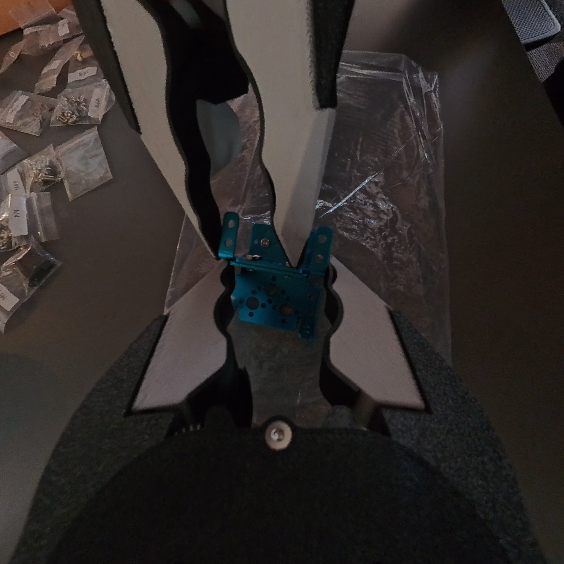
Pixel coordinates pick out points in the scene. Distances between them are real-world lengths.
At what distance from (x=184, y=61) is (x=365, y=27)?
0.666 feet

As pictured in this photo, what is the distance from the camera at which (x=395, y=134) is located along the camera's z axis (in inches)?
6.71

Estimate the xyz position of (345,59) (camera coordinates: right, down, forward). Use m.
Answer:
(0.051, -0.180, 0.191)

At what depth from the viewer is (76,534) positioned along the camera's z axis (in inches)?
1.53

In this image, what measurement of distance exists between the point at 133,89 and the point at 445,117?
196mm

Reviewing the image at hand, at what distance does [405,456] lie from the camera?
4.8 cm

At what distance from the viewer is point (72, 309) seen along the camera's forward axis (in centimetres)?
16.5

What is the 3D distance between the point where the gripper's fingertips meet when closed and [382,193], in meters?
0.08

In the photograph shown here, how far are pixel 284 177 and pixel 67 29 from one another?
322mm

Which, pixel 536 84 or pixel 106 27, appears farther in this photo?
pixel 536 84

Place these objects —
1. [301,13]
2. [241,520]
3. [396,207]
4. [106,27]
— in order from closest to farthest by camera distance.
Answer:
[241,520] < [301,13] < [106,27] < [396,207]

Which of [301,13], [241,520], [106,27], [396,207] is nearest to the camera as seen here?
[241,520]

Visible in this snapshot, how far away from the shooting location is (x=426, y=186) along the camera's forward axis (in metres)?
0.16

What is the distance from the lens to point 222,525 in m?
0.04

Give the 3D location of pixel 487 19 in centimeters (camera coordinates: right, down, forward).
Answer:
(16.1, -20.6, 18.6)

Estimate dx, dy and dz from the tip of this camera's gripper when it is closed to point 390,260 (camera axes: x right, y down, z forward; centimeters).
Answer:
(6.9, 0.1, -0.3)

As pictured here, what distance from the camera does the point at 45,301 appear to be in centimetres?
16.9

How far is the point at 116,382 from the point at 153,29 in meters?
0.11

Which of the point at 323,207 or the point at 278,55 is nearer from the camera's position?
the point at 278,55

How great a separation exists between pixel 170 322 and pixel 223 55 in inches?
4.39

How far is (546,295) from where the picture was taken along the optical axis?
0.14 m

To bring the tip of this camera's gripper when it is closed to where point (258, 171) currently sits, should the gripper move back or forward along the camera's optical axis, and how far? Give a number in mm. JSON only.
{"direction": "forward", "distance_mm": 22}

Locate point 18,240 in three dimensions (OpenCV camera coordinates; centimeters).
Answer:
(-20.0, -3.1, 17.9)

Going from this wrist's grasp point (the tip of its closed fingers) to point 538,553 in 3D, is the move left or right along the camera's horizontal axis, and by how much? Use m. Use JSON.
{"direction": "right", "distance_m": 0.043}

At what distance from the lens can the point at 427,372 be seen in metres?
0.07

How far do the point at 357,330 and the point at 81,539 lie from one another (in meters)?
0.08

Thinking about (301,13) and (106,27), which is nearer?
(301,13)
